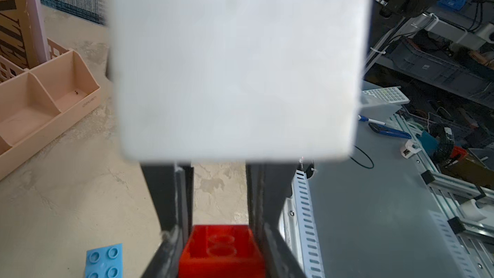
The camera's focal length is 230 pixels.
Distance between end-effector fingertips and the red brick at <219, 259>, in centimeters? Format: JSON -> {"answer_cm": 1.1}
